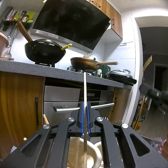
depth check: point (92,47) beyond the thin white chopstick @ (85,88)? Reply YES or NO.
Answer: YES
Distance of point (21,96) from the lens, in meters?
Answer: 0.262 m
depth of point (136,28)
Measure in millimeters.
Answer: 834 mm
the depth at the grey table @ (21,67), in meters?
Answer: 0.231 m
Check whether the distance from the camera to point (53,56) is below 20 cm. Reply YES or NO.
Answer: NO
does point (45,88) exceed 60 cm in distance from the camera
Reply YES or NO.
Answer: NO
